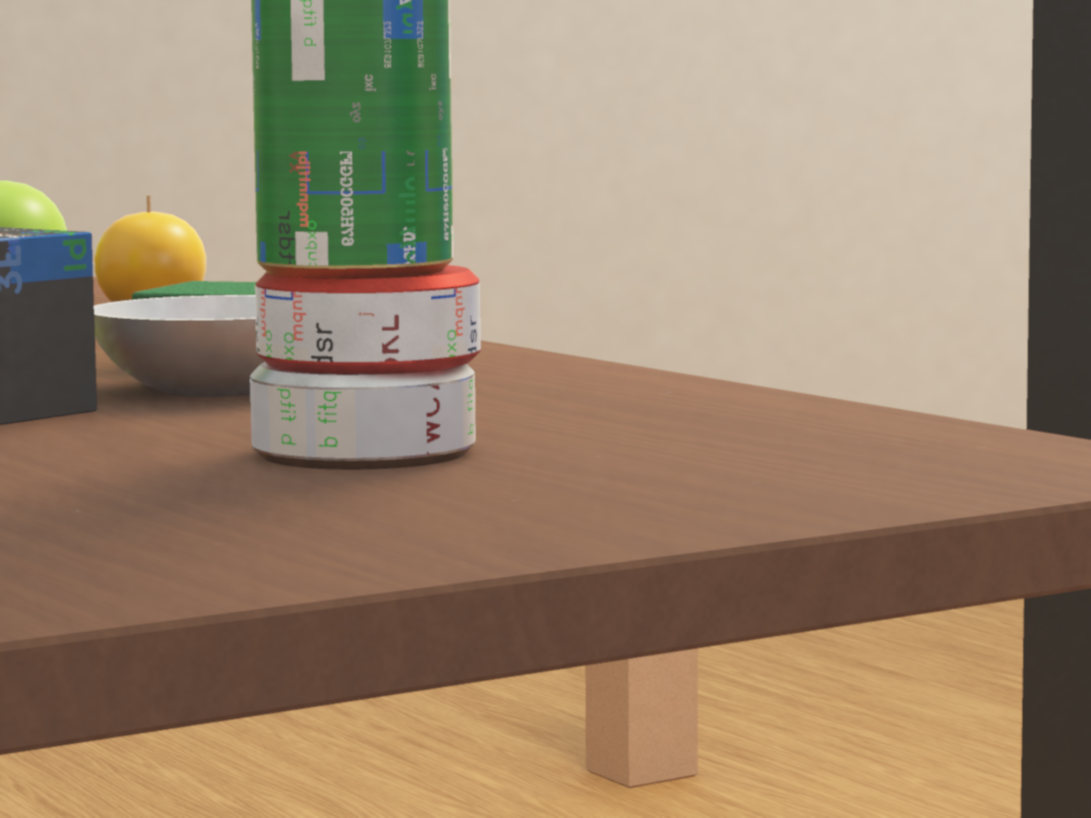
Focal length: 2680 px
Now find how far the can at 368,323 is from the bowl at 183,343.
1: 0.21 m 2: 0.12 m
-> 1
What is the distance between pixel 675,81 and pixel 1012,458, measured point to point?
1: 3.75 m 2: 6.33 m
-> 1
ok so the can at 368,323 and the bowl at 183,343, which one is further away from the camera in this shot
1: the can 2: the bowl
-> 2
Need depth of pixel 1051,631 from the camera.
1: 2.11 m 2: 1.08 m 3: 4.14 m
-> 1
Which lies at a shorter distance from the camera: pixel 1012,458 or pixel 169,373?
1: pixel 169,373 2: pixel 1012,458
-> 2
